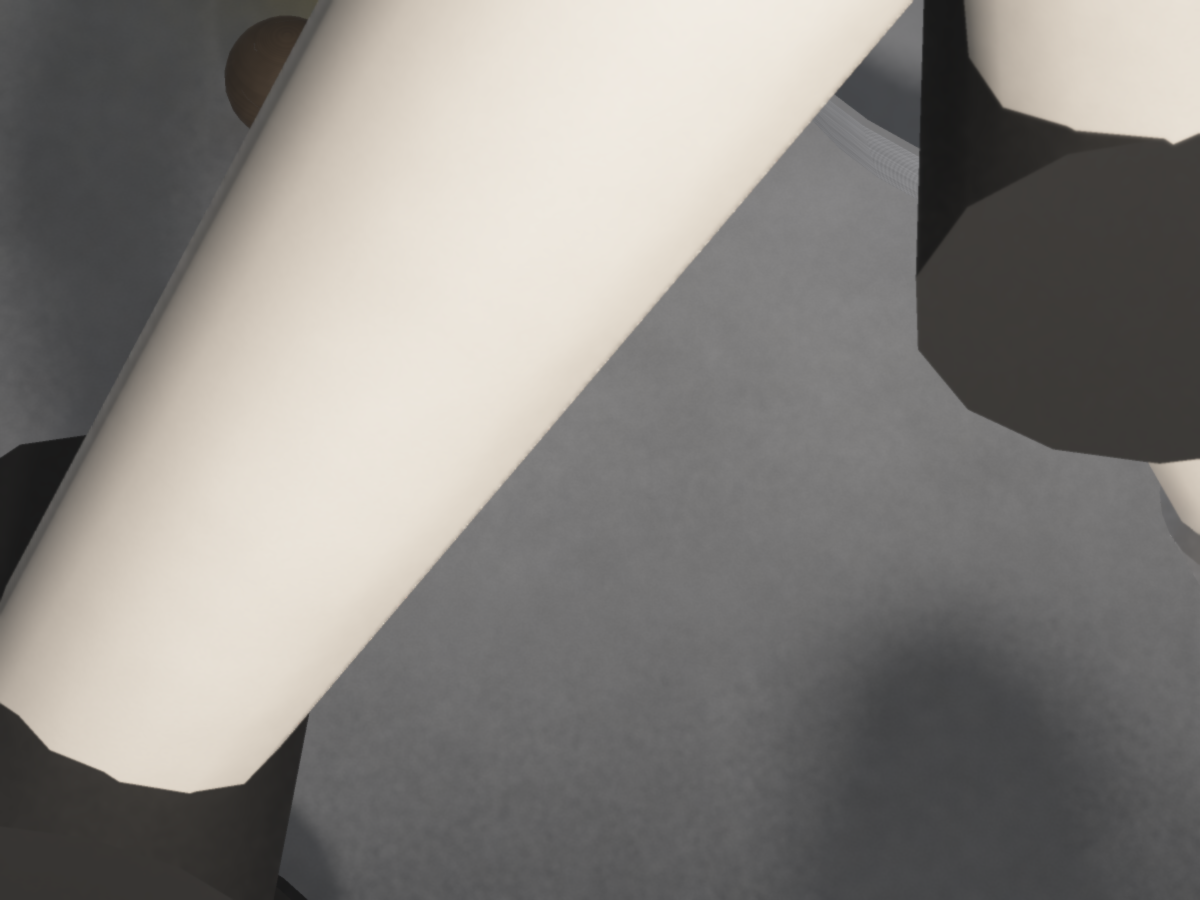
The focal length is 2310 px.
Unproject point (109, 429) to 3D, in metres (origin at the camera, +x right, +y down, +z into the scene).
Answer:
(-0.070, -0.003, 0.331)

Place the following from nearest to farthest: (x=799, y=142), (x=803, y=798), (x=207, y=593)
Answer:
(x=207, y=593)
(x=803, y=798)
(x=799, y=142)

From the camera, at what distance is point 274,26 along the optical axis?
0.721m

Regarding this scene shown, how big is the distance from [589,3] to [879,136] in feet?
1.643

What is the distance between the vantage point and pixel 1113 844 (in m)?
0.637

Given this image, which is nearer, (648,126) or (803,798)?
(648,126)

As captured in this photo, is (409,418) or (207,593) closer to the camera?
(409,418)

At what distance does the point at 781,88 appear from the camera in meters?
0.236

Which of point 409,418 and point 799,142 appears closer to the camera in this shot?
point 409,418

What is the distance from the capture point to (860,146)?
743mm

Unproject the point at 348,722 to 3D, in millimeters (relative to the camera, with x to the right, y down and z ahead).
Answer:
(-69, 75, 633)

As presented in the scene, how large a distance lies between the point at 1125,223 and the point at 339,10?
0.107 m

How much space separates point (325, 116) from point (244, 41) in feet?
1.565

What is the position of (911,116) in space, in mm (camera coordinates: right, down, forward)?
(105, -112, 776)

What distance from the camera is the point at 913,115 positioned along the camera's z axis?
776 mm

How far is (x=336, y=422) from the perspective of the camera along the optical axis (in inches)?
11.34

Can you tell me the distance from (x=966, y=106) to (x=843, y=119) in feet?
1.392

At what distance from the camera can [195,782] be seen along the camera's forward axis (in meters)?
0.380

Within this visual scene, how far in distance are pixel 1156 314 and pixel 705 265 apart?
0.428m

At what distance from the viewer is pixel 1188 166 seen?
0.288 meters

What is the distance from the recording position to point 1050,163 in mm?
290

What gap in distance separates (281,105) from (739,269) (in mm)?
472

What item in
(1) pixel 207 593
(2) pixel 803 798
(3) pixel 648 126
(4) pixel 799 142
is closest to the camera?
(3) pixel 648 126
